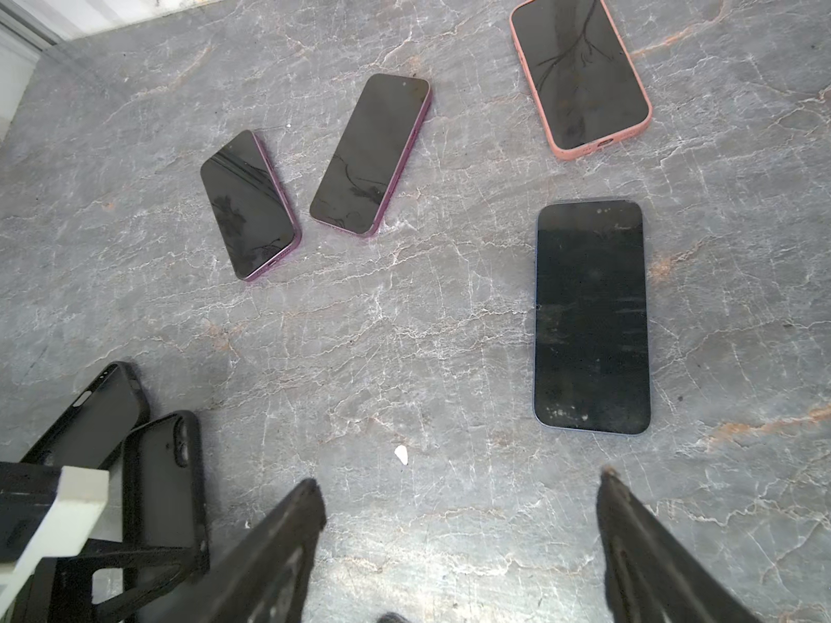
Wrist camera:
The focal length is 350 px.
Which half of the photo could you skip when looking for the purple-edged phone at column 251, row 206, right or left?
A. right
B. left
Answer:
A
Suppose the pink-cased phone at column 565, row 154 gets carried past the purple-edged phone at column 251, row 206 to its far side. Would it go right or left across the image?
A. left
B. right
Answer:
A
